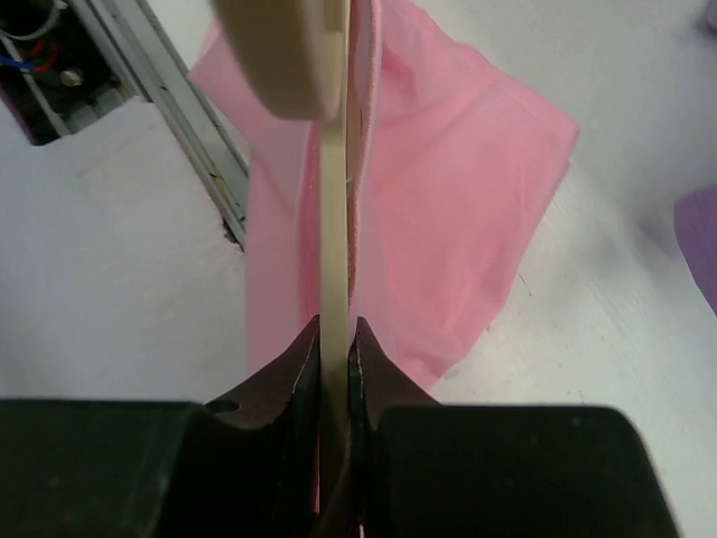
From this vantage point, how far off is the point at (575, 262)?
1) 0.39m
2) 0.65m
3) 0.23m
1
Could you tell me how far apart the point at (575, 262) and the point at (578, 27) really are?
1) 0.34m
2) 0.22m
2
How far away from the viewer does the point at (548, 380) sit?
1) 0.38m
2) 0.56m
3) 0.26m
1
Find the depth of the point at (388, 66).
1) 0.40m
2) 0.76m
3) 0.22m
1
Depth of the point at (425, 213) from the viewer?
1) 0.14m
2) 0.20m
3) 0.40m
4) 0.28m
3
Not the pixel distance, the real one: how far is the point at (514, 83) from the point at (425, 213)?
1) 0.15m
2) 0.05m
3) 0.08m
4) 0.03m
1
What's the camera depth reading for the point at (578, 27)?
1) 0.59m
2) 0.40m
2
